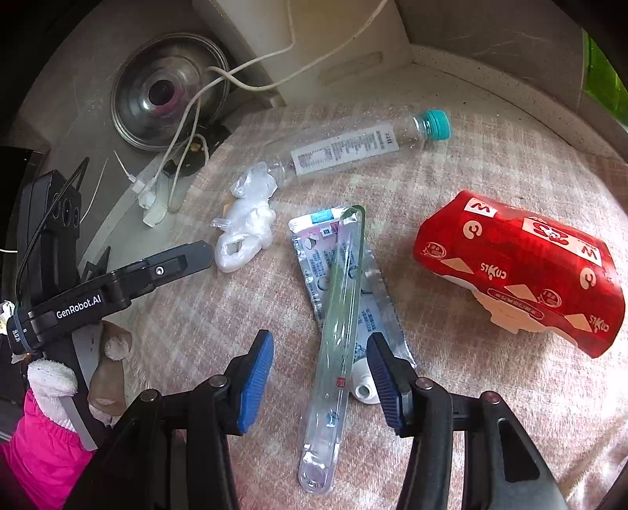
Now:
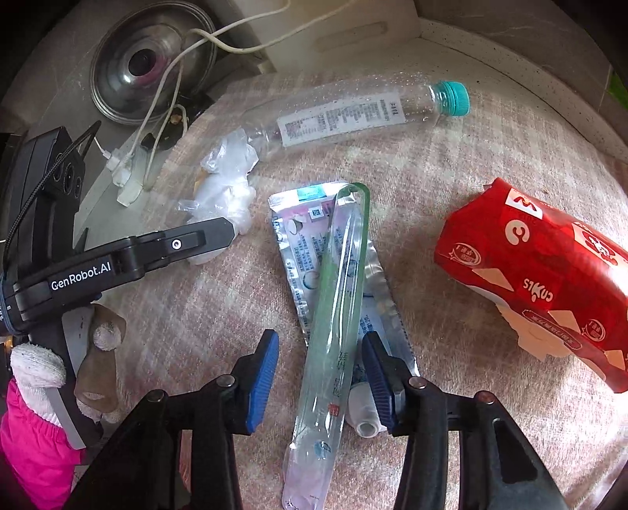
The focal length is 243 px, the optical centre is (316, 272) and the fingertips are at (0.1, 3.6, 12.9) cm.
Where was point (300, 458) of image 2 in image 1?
[315, 430]
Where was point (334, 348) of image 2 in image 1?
[339, 334]
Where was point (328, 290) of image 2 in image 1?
[335, 290]
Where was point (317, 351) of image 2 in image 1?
[328, 339]
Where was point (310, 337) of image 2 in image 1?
[323, 328]
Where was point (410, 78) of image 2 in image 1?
[398, 112]
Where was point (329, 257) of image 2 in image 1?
[336, 265]
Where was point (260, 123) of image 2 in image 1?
[276, 156]
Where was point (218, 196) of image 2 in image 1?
[246, 216]
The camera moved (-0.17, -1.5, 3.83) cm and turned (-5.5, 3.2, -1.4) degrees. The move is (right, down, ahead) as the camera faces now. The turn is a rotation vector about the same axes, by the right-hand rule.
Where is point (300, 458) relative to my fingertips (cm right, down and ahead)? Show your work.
Match in image 1: (315, 430)
Lens distortion: too large to triangulate
Depth: about 11.1 cm
Right of the camera: about -0.9 cm
Down from the camera: about 10.9 cm
From the fingertips = (right, down, depth) - fingertips = (-0.9, 10.9, 11.1) - (0.1, 3.6, 12.9) = (-1.0, 7.3, -1.8) cm
Is that point where the fingertips would close? no
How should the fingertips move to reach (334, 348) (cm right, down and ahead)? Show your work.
Match in image 1: (339, 334)
Lens distortion: small
Without the rotation = (339, 334) rotated by (5.5, -3.2, 1.4) degrees = (324, 310)
Shift in y = 310 - 348 = -38 px
Pixels from centre = 310 - 272 = 38 px
Depth = (focal length * move down - pixels from centre * move ahead) / shift = (243 * (-1.5) - 38 * 3.83) / (-38) = (-364.5 - 145.54) / (-38) = -510.04 / (-38) = 13.4 cm
Right of the camera: about 1.0 cm
Down from the camera: about 4.4 cm
From the fingertips = (right, down, depth) - fingertips = (1.0, 4.4, 13.4) - (0.1, 3.6, 12.9) = (0.9, 0.8, 0.5) cm
Is that point where the fingertips would close? yes
